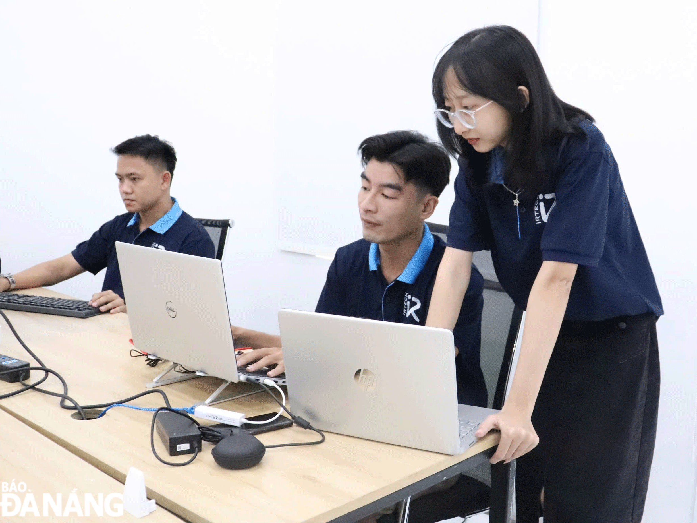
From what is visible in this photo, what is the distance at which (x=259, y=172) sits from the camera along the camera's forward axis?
3468mm

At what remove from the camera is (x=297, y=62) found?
320 centimetres

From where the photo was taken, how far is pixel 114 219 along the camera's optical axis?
2571 millimetres

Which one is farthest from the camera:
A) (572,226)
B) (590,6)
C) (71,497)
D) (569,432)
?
(590,6)

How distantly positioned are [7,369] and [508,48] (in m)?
1.22

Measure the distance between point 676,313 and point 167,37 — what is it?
8.66ft

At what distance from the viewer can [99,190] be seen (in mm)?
3189

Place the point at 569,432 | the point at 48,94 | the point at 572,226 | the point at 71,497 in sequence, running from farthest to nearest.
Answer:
the point at 48,94, the point at 569,432, the point at 572,226, the point at 71,497

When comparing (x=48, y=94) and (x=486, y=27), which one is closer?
(x=486, y=27)

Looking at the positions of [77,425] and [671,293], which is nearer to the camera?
[77,425]

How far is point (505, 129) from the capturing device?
1.23 meters

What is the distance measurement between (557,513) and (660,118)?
1.17 m

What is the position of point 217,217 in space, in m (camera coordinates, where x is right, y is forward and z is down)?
(-0.69, 3.54, -0.23)

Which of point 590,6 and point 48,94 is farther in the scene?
point 48,94

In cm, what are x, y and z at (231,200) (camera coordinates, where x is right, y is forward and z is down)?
(-62, 353, -32)

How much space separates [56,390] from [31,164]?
1987 mm

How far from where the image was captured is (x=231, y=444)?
104cm

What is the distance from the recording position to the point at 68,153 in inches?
122

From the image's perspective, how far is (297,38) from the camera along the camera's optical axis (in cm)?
319

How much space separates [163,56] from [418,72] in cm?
141

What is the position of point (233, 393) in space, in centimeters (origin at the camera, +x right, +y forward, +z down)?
(-24, 141, 28)

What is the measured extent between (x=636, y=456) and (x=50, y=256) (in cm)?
270

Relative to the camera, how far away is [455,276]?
140cm
